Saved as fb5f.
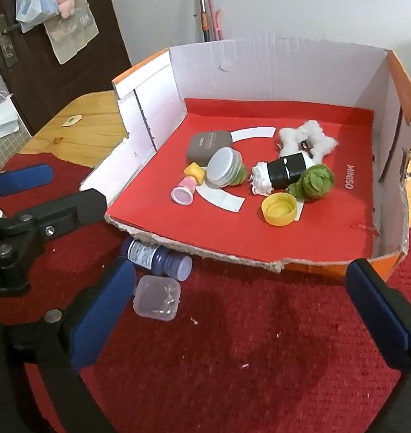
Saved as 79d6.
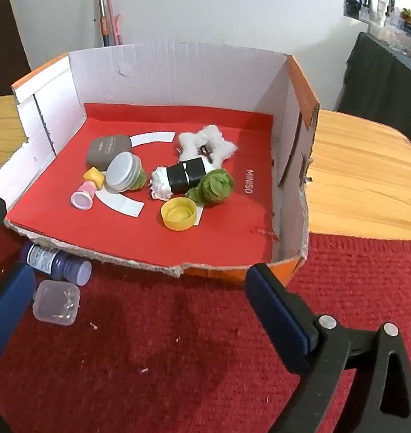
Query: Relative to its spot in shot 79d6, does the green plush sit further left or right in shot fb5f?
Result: Right
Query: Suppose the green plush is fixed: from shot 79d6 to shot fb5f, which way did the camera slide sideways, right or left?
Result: Left
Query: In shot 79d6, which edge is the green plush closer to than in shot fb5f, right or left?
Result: Left
